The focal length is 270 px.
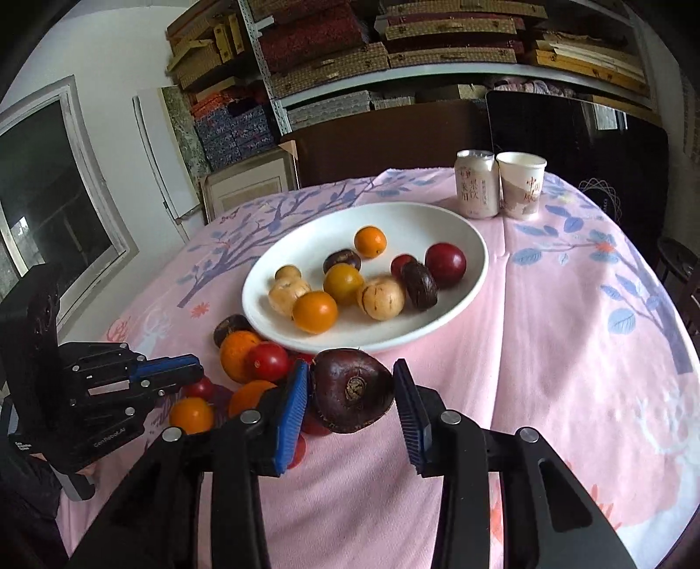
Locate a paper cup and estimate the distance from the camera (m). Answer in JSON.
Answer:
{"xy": [521, 184], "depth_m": 0.272}

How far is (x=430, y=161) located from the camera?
38.27 inches

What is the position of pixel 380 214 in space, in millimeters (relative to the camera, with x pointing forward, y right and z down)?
(356, 39, -116)

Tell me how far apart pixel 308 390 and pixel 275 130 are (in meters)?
1.41

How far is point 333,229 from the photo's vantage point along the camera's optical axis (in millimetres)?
361

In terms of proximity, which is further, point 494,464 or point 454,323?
point 454,323

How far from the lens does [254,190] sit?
48.06 inches

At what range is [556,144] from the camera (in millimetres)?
663

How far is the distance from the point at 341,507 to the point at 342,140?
1219 mm

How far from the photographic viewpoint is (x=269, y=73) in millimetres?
868

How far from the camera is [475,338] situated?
197 mm

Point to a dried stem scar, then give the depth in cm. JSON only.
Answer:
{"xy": [352, 389], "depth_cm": 11.8}

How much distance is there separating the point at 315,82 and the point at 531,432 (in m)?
1.28

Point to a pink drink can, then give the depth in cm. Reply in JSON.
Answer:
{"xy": [476, 184], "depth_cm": 30.3}

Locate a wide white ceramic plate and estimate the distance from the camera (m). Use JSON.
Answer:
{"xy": [306, 237], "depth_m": 0.354}

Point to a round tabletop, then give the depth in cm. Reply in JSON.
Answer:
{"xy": [547, 350], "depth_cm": 16.3}

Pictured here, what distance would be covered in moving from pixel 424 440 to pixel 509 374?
0.13 metres

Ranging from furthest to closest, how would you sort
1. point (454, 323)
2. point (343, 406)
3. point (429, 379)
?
point (454, 323), point (429, 379), point (343, 406)

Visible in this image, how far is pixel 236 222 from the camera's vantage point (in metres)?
0.58

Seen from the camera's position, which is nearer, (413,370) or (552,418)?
(552,418)

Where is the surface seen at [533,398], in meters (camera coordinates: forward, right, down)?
(0.142, 0.121, 0.066)

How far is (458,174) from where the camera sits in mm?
317
